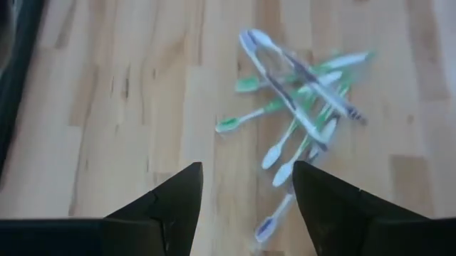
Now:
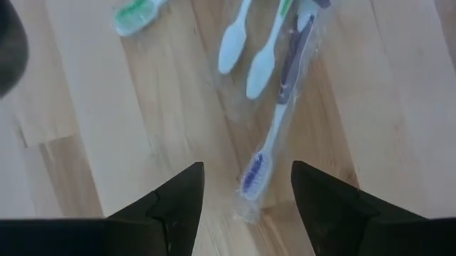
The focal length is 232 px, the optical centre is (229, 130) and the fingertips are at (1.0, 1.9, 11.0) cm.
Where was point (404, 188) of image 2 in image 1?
out of view
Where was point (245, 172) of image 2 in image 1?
[260, 225]
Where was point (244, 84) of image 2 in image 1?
[272, 178]
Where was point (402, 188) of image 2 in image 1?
out of view
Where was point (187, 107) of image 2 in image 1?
[238, 179]
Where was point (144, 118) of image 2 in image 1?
[213, 177]
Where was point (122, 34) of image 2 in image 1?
[217, 131]
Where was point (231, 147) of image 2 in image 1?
[255, 209]
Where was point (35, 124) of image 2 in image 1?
[156, 160]
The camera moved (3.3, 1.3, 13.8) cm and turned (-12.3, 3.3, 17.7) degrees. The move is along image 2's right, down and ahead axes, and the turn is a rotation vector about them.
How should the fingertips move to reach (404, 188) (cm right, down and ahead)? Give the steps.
In image 1: out of view, so can't triangulate
Depth ≈ 16.1 cm
Right of the camera ≈ 12.3 cm
Down from the camera ≈ 4.1 cm
From the fingertips = (right, down, depth) − fingertips = (12.3, 4.1, 16.1) − (1.0, 1.9, 11.0) = (11.3, 2.2, 5.1) cm
Between the fingers? no
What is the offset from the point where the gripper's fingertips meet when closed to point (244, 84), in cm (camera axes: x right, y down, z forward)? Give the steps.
In image 1: (272, 178)
Lens distortion: small
Corrected for the turn = (272, 178) rotated by (12.3, -3.3, -17.7) degrees = (263, 115)
Parallax in y = 115 − 84 = 31 px
Pixels from centre = 115 − 130 = -15 px
Depth = (focal length × move down − pixels from centre × move ahead) / parallax = (232 × 1.3 − (-15) × 13.8) / 31 = (301.6 − (-207)) / 31 = 508.6 / 31 = 16.4 cm
Right of the camera = (x − centre x) × depth / focal length = (244 − 229) × 16.4 / 232 = 1.1 cm
Down from the camera = (y − centre y) × depth / focal length = (84 − 130) × 16.4 / 232 = -3.3 cm
From the fingertips = (right, down, depth) − fingertips = (1.1, -3.3, 16.4) − (1.0, 1.9, 11.0) = (0.1, -5.2, 5.4) cm
Between the fingers? no
